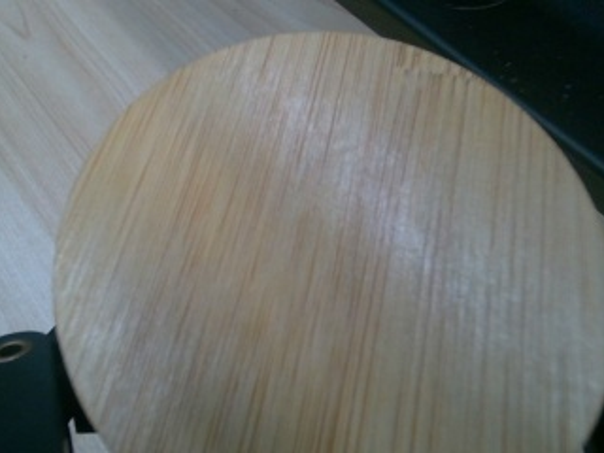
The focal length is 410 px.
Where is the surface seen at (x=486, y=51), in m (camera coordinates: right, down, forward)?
(0.079, -0.075, 0.183)

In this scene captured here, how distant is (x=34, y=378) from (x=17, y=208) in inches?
4.50

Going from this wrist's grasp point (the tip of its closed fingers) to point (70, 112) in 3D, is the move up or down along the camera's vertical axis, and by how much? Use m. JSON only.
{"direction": "up", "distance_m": 0.056}

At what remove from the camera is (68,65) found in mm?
179

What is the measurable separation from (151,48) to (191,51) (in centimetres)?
1.9

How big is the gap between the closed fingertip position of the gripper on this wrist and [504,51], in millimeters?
140

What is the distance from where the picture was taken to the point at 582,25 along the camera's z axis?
0.20 m

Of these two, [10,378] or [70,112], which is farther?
[70,112]

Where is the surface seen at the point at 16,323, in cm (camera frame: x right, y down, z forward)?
(-9.9, 3.4, 13.4)

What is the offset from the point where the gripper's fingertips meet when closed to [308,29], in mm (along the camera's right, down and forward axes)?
(4, -102, 87)

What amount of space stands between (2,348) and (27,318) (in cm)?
7.8

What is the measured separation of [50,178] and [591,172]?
208 millimetres

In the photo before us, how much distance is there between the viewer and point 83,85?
0.574 ft

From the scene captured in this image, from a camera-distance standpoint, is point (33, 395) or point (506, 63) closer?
point (33, 395)

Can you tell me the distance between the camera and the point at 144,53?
0.18 metres

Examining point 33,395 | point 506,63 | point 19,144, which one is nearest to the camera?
point 33,395

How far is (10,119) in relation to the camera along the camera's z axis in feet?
0.54

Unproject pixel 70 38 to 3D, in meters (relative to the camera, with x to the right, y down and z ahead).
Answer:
(-0.110, -0.089, 0.185)

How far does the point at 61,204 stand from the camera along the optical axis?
15.2 centimetres

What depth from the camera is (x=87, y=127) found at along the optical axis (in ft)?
0.55

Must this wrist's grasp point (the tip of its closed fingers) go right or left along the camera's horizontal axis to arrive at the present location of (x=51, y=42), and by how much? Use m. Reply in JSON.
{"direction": "left", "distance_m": 0.117}

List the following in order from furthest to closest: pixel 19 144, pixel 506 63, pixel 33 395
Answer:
pixel 506 63 > pixel 19 144 > pixel 33 395

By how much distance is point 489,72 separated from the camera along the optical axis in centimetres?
17.6

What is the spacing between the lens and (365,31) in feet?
0.66

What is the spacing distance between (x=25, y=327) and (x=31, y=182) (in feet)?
0.19

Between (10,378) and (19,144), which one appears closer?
(10,378)

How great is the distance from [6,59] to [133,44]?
0.06 meters
